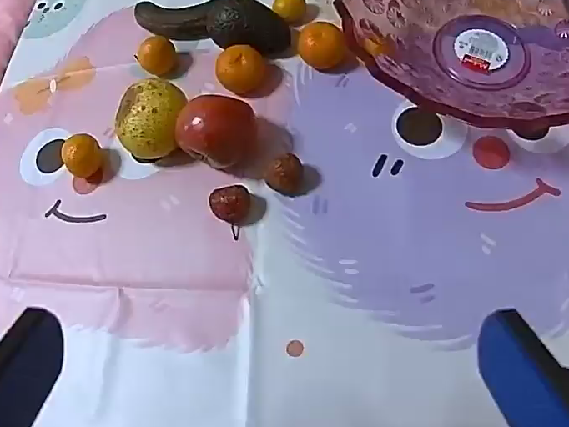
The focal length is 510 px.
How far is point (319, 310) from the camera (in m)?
0.37
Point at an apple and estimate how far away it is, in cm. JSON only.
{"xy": [217, 129], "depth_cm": 40.1}
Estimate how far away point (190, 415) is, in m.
0.35
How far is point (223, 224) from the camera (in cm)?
42.1
